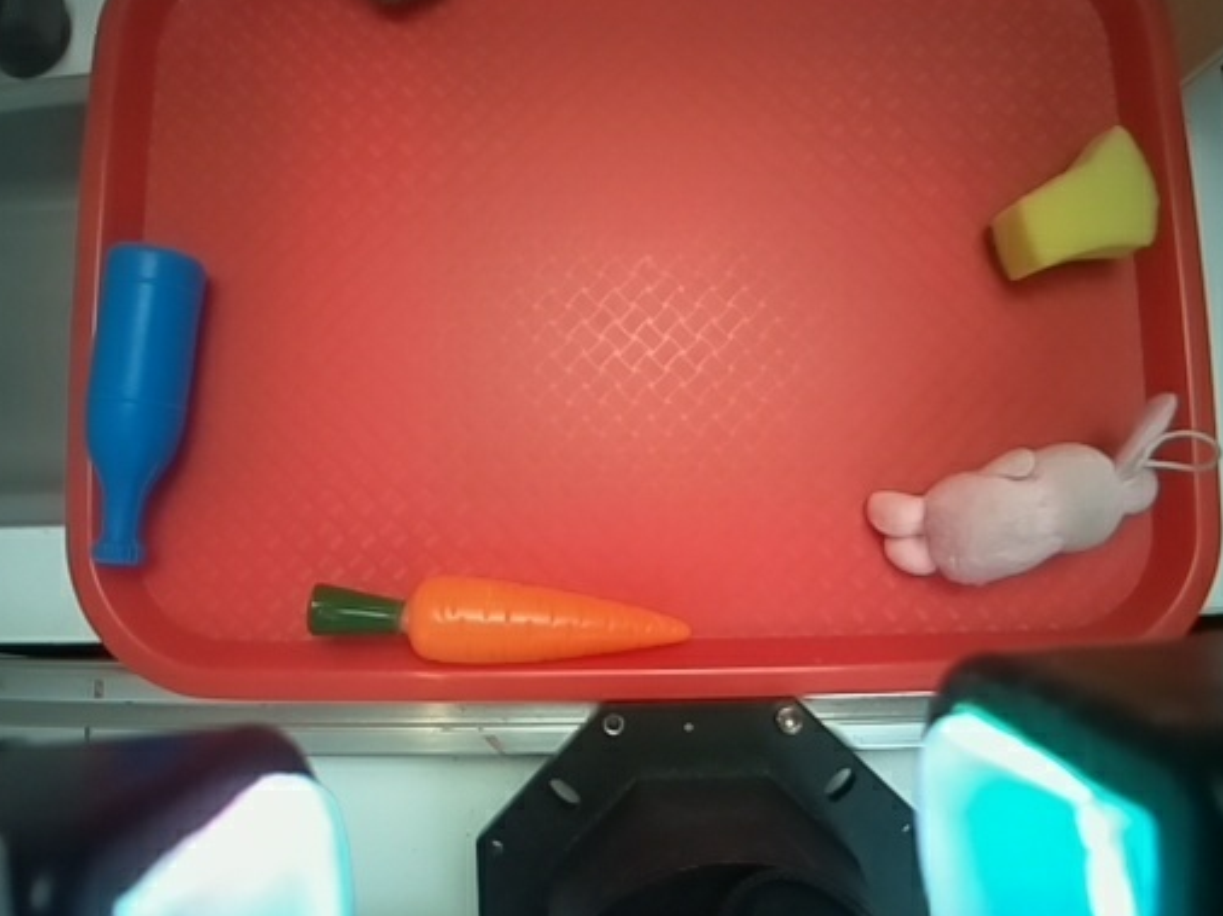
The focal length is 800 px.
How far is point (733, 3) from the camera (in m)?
0.296
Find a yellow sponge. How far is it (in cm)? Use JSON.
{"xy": [1079, 213], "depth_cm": 26.8}
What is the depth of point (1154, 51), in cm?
28.5
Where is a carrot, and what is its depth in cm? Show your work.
Location: (508, 617)
Edges: (308, 619), (675, 619)
Size in the image = 675 - 308 = 367 px
True size ~ 12.5 cm
Depth = focal length * true size / size in the image = 800 * 12.5 / 367 = 27.2 cm
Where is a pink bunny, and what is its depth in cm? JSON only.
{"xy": [1018, 513], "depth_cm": 25.2}
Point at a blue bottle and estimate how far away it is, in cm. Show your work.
Location: (138, 383)
Edges: (115, 567), (159, 249)
Size in the image = sqrt((159 - 115)**2 + (567 - 249)**2) = 321 px
True size ~ 10.9 cm
Depth = focal length * true size / size in the image = 800 * 10.9 / 321 = 27.2 cm
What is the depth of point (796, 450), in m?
0.288
